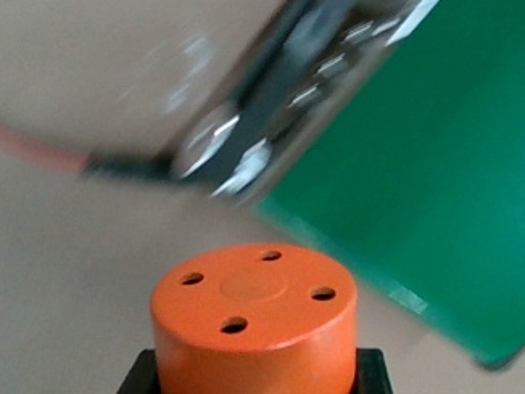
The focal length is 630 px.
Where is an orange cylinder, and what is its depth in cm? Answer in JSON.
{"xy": [255, 320], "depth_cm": 12.0}
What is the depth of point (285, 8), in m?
0.27
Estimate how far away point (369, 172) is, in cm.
23.1
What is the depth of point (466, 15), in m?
0.22
